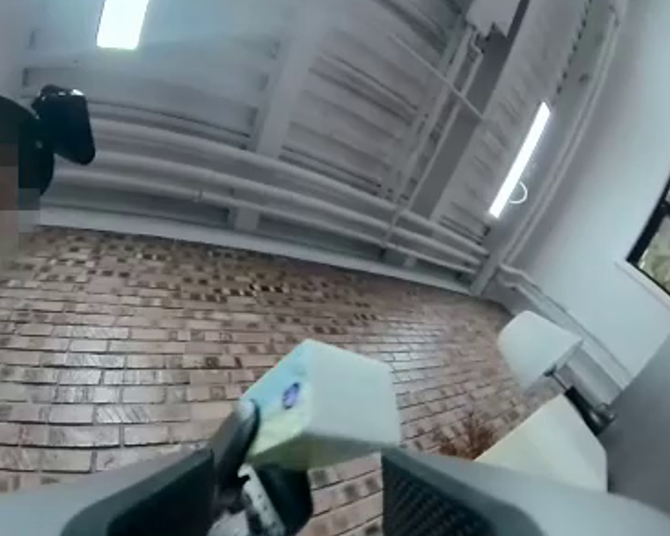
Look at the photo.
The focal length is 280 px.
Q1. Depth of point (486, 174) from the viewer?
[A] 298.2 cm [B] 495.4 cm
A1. [A]

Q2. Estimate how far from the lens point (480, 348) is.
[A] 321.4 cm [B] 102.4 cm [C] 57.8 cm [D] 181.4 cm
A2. [D]

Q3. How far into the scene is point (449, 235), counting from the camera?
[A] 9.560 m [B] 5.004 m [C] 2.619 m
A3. [C]

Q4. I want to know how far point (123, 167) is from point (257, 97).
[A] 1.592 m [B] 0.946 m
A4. [B]

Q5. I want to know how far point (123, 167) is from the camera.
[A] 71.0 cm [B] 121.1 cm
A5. [B]

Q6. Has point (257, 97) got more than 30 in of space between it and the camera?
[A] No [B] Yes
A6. [B]

